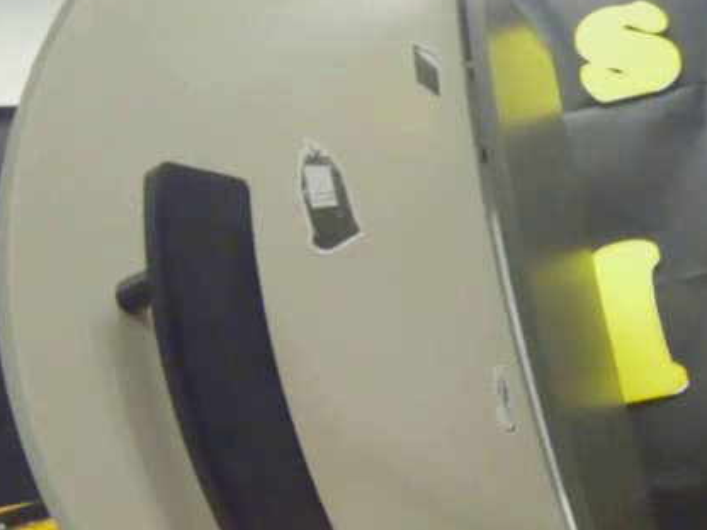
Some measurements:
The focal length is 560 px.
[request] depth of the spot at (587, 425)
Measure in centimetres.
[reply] 42.1
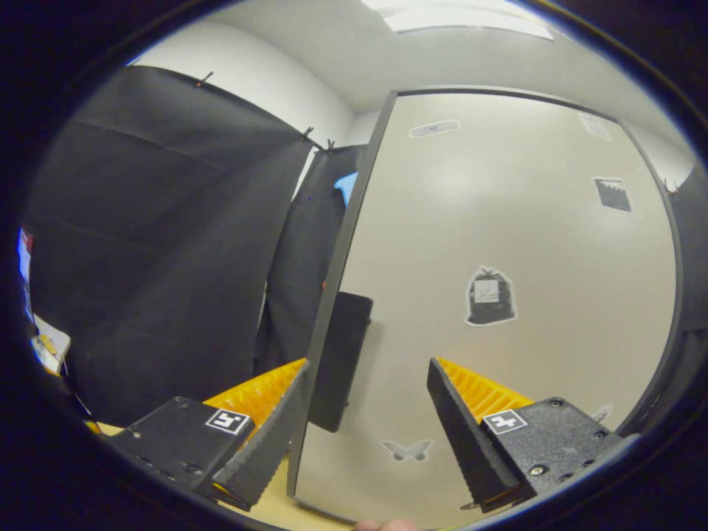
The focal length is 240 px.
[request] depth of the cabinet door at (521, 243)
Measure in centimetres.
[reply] 15.3
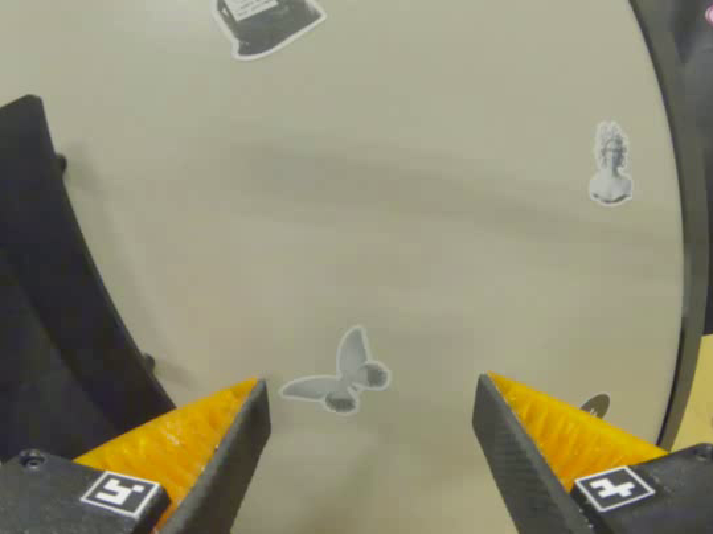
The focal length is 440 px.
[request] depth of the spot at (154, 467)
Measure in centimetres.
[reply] 8.7
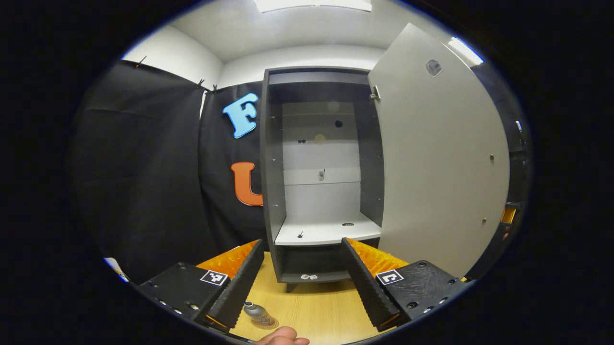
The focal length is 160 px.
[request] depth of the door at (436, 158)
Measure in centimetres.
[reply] 19.7
